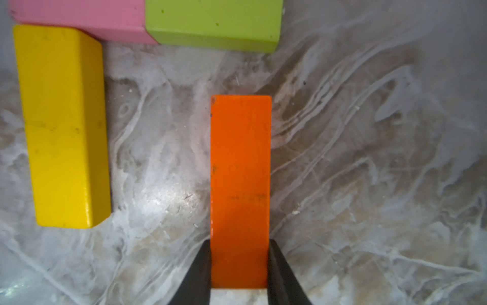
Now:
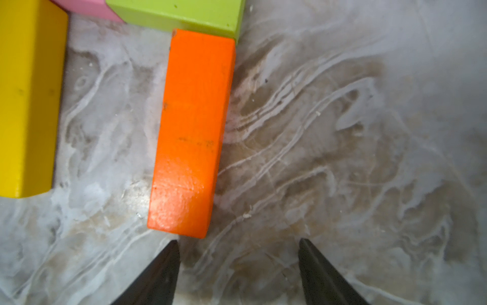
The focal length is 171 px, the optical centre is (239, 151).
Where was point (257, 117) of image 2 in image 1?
[298, 119]
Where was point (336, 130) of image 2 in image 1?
[376, 122]
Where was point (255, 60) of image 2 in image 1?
[292, 64]
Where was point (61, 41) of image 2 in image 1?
[100, 72]
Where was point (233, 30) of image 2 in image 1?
[277, 40]
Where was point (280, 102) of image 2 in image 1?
[319, 102]
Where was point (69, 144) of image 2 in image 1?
[121, 170]
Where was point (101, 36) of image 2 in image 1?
[137, 61]
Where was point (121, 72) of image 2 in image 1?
[161, 94]
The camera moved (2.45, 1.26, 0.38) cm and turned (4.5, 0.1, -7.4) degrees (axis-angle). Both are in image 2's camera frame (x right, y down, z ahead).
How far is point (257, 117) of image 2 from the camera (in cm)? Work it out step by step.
Match in image 1: (298, 119)
Lens distortion: small
Corrected for the turn = (298, 119) rotated by (-4.5, -0.1, 7.4) degrees = (300, 140)
Shift in x = 300 - 257 = 43 px
Pixels from centre = 300 - 239 = 61 px
Depth = (focal length * move right - pixels from centre * move ahead) / shift = (171 * 2.45 - 61 * 0.38) / 43 = (418.95 - 23.18) / 43 = 395.77 / 43 = 9.2 cm
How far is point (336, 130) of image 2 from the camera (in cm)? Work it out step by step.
Match in image 1: (376, 122)
Lens distortion: small
Corrected for the turn = (376, 122) rotated by (-4.5, -0.1, 7.4) degrees = (376, 153)
Shift in x = 376 - 336 = 40 px
Pixels from centre = 376 - 239 = 137 px
Depth = (focal length * move right - pixels from centre * move ahead) / shift = (171 * 2.45 - 137 * 0.38) / 40 = (418.95 - 52.06) / 40 = 366.89 / 40 = 9.2 cm
